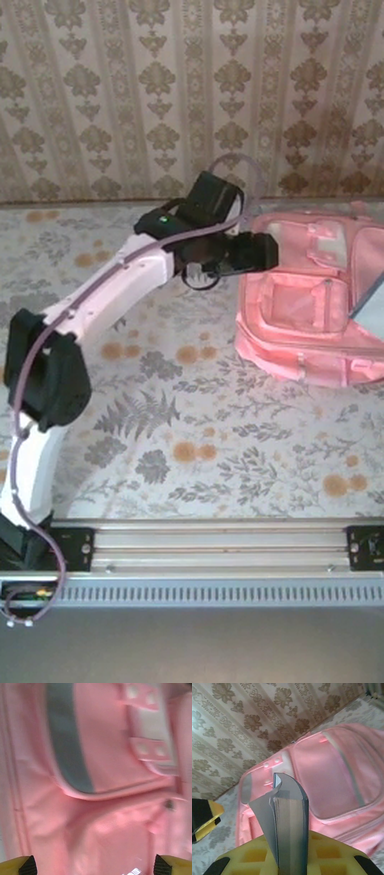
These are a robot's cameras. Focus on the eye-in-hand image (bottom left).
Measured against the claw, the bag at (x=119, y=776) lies right.
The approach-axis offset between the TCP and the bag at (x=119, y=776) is 91 mm.
